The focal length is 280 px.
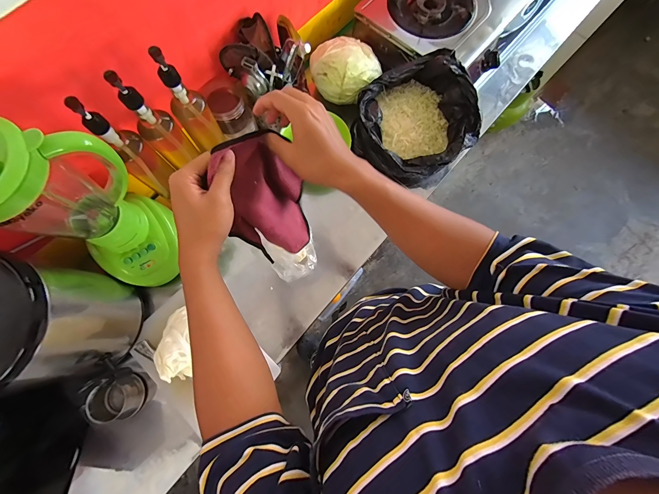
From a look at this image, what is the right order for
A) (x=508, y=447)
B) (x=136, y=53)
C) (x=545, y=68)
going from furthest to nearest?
(x=545, y=68)
(x=136, y=53)
(x=508, y=447)

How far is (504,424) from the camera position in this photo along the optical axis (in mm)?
193

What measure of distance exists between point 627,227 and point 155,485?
84.63 inches

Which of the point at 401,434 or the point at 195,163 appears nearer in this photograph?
the point at 401,434

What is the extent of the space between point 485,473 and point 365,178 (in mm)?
290

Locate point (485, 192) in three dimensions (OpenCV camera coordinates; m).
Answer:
(0.857, -0.297, 1.553)

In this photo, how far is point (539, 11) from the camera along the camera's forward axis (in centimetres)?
77.6

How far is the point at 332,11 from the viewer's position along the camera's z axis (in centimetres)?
76.8

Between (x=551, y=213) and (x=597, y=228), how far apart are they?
0.760 feet

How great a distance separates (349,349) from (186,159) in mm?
524

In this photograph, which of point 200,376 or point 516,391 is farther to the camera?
point 200,376

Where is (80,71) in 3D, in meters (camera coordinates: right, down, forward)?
(-0.383, -0.271, 0.436)

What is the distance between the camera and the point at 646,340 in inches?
7.79

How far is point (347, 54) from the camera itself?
676mm

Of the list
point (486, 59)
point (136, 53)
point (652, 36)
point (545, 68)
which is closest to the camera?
point (136, 53)

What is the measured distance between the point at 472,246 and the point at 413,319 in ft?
0.40

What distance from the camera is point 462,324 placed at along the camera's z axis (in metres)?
0.29

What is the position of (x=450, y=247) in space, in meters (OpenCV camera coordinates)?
(0.153, 0.001, 0.360)

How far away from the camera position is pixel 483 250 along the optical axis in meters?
0.35

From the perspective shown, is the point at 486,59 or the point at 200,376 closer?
the point at 200,376

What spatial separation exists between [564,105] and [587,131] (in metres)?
0.21

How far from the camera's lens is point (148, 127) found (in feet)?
1.70

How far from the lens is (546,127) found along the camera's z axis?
5.304 feet
